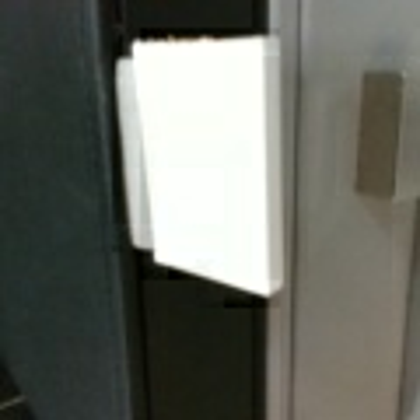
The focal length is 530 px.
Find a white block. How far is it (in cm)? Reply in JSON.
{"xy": [204, 103], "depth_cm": 9.2}
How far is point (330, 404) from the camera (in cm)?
17.9
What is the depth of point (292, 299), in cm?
15.7
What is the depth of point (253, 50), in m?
0.08
